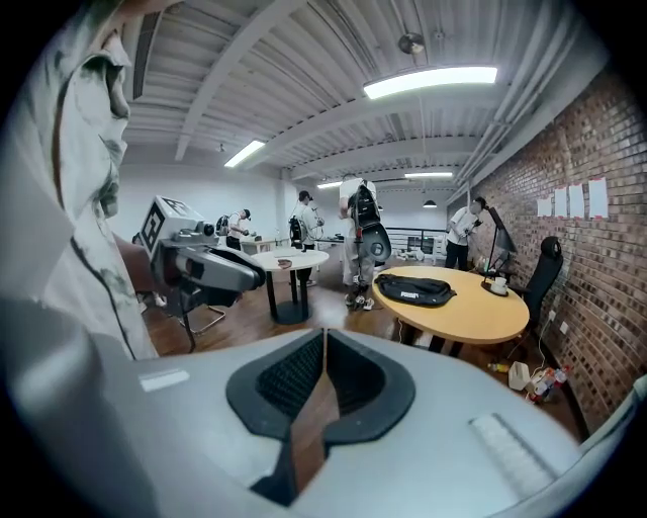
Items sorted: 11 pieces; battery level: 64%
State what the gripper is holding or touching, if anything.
Nothing that can be seen
is the spot at (x=368, y=271) behind the spot at (x=356, y=149) depth-wise
No.
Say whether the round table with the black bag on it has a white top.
No, that table has a yellowish wood-coloured top.
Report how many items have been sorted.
11 pieces have been sorted.
Tell me the distance between the camera and the bag located at (x=416, y=291). [meters]
0.76 metres.
So how far away from us is the spot at (x=329, y=155) in this picture in meters?
3.98 metres.
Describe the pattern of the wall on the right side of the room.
It has a brick pattern in mixed brown and tan tones.
Need to know if the spot at (x=332, y=140) is further from the camera than the spot at (x=273, y=217).
No.
